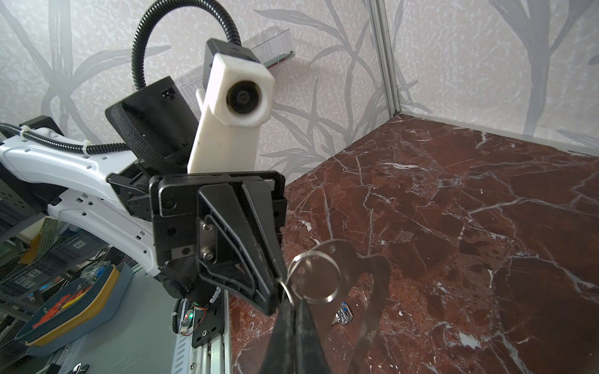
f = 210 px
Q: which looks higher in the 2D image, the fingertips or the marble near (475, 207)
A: The marble near (475, 207).
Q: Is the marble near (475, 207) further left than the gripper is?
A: No.
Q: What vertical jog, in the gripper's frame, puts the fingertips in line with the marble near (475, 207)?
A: Down 111 mm.
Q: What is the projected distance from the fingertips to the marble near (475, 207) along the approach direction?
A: 260 mm.
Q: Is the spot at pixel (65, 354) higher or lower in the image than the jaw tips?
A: Lower.
